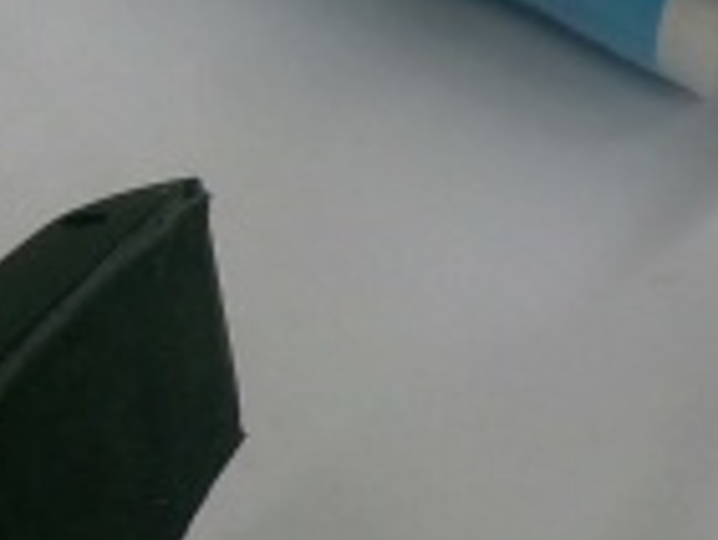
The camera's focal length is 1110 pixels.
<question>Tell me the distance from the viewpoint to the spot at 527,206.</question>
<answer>Approximately 19.8 centimeters.</answer>
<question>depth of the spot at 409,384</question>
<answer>Close to 18.7 centimeters.</answer>
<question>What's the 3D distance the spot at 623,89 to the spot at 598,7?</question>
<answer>I'd say 2.5 centimeters.</answer>
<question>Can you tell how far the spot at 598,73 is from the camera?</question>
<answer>I'd say 20.8 centimeters.</answer>
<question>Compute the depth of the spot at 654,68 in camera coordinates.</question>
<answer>Depth: 19.2 centimeters.</answer>
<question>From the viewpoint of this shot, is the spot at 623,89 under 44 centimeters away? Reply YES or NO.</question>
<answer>YES</answer>
